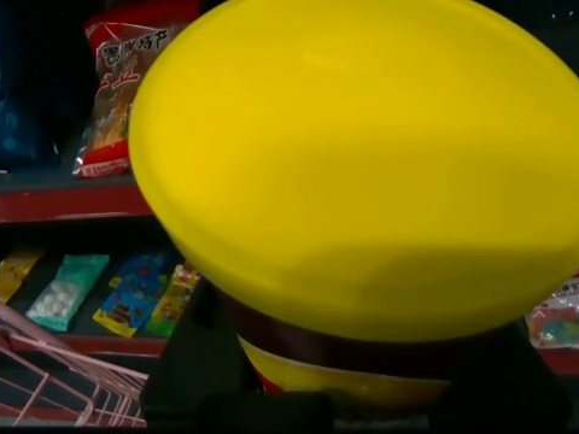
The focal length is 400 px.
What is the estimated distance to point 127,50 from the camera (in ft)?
1.793

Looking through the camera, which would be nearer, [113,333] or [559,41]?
[559,41]

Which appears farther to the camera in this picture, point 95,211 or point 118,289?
point 118,289

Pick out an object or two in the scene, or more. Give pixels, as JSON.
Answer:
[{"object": "pink wire cart", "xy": [23, 374]}]

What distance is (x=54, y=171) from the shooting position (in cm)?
59.8

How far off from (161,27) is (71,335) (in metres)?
0.702

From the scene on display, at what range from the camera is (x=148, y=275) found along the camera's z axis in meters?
0.912

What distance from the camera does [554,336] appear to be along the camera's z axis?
0.620 meters

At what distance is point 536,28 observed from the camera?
54.9 cm

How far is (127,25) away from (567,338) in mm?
827

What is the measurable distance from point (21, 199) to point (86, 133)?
5.05 inches

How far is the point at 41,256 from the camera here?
1087 mm

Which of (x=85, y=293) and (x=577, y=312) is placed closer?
(x=577, y=312)

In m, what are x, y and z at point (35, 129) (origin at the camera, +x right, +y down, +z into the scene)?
(-0.390, -0.135, 0.617)

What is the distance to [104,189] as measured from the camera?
0.510 metres

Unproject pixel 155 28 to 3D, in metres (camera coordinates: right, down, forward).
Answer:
(-0.180, -0.256, 0.539)

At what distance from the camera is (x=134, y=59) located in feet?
1.751

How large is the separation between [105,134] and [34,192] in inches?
5.21
